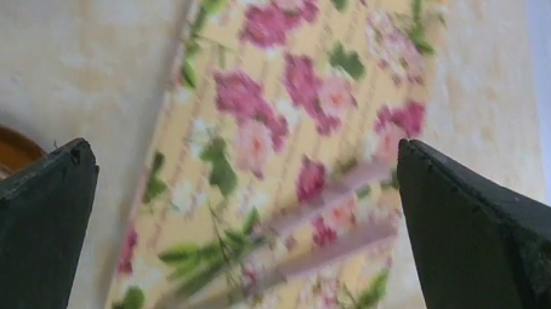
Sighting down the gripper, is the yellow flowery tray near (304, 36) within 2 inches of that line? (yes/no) no
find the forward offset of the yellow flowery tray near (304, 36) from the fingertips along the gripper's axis approx. 17.0 centimeters
